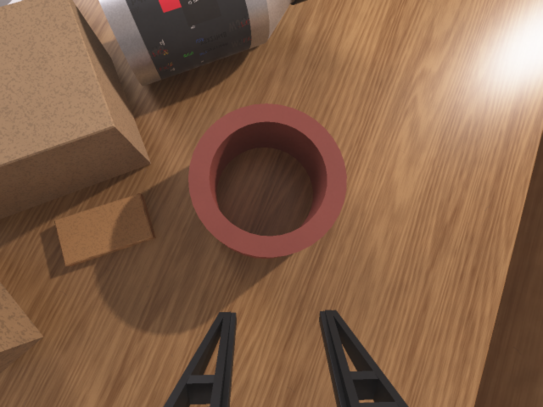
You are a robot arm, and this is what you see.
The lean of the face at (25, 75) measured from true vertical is 90 deg.
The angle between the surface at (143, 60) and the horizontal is 69 deg.
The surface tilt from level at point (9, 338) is 90 deg.
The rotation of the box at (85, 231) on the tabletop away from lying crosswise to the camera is 19 deg.
